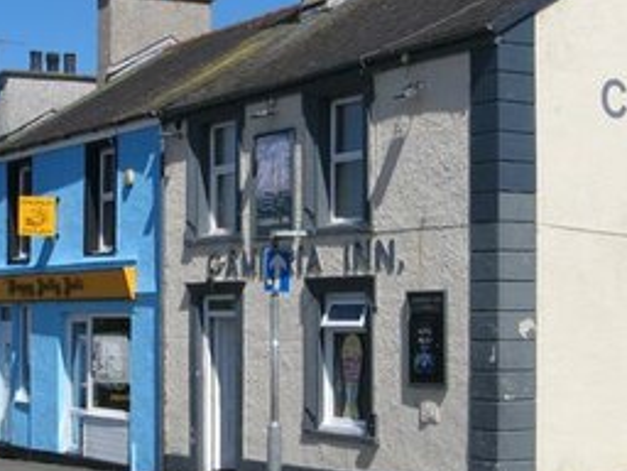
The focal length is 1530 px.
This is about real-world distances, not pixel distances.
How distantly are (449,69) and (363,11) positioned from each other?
16.5 feet

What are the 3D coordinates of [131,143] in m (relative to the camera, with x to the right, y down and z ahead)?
(-2.92, -1.47, 24.38)

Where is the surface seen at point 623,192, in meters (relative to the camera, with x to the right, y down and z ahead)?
(3.64, -0.50, 18.02)

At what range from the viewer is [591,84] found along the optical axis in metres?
17.8

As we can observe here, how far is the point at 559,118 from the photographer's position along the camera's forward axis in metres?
17.5

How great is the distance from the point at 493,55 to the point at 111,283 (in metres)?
9.45

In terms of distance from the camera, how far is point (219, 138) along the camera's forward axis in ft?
73.3

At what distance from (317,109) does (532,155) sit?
3.83 metres

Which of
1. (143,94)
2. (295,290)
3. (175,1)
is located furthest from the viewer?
(175,1)

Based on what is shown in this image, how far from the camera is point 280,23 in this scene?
2572 cm

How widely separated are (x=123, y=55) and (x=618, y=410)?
16.3 m

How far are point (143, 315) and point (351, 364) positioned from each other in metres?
5.65

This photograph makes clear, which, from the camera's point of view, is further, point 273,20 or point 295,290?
point 273,20

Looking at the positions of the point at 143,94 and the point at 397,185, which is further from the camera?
the point at 143,94

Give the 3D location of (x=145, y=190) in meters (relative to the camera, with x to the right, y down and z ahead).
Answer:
(-2.63, -0.71, 23.85)

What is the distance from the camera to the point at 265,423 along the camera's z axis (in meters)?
20.7

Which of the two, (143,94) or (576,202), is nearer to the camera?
(576,202)

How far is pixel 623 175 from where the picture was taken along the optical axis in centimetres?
1804

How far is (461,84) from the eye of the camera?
17501 mm

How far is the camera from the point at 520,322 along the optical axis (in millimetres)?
16875

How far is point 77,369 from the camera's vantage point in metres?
26.4

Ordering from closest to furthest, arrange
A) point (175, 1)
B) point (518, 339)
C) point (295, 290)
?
point (518, 339)
point (295, 290)
point (175, 1)

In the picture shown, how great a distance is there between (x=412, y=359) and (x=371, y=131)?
2.95 m
